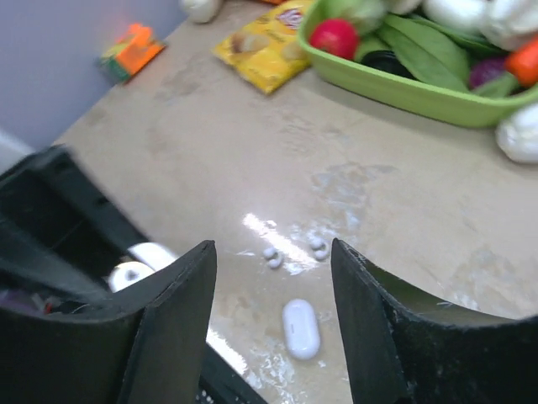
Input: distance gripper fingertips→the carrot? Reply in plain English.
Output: The carrot lies roughly 16.7 in from the fingertips.
